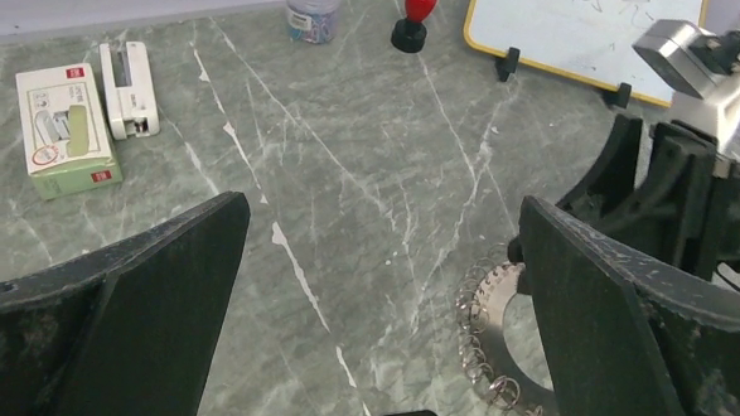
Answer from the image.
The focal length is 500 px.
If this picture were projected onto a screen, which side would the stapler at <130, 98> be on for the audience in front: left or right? Left.
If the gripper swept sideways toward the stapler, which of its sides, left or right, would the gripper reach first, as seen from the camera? Right.
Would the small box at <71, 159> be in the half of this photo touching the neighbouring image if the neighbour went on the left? Yes.
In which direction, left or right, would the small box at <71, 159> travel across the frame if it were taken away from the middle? Left.
